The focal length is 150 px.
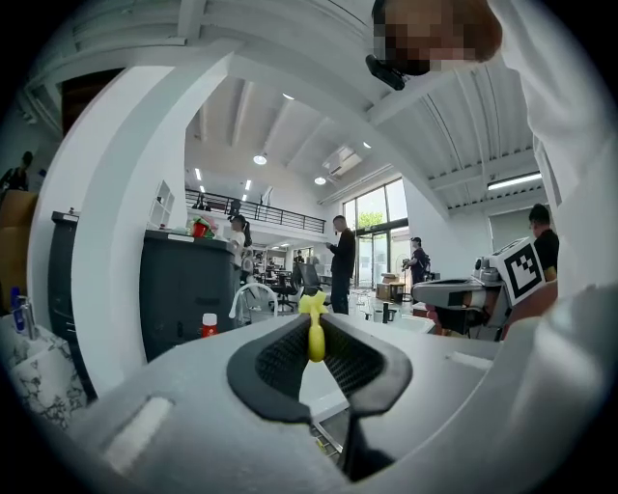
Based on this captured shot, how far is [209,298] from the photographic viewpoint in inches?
24.66

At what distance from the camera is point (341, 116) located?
1.139 m

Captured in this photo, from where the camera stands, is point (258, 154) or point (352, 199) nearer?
point (258, 154)

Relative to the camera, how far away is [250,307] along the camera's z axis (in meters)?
2.698

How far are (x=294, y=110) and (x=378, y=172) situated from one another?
345.3 cm

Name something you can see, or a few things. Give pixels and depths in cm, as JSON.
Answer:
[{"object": "brush", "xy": [315, 334], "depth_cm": 9.1}]

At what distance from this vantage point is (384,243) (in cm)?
518.3

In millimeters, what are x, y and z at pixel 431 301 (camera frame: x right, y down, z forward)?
(141, 70, 137)

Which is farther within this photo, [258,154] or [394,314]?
[258,154]

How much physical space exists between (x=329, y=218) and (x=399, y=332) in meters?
7.393

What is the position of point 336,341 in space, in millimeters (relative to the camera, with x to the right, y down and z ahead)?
(16, 62, 80)

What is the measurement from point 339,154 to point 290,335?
228.41 inches

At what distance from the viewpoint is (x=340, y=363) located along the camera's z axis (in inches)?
2.92

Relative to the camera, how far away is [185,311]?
1.792ft

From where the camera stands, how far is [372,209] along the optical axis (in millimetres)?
5749

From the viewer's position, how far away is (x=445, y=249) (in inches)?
120.86

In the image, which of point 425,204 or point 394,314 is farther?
point 425,204

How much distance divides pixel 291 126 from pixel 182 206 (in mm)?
3947
